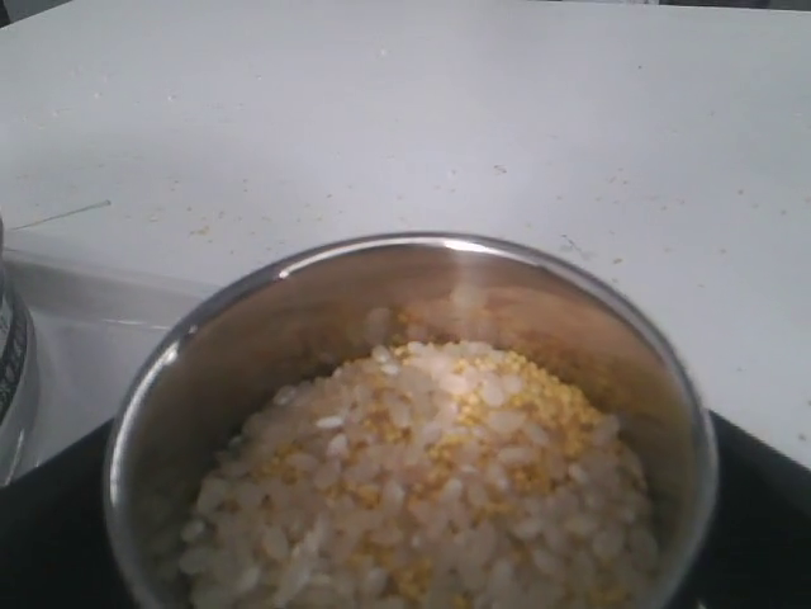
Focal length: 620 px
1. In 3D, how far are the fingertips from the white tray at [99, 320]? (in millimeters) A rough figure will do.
129
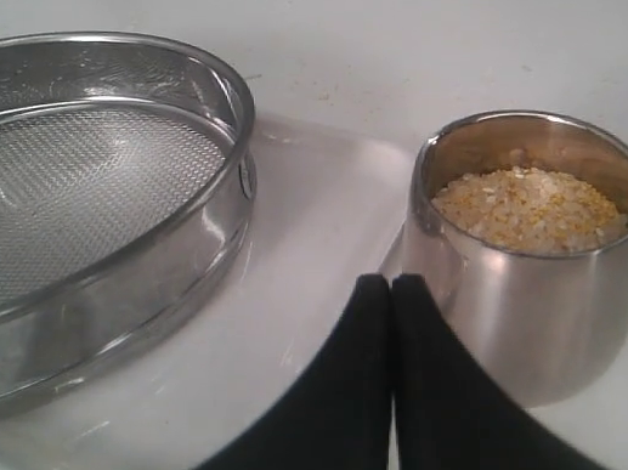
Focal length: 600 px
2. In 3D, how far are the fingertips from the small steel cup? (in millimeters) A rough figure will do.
62
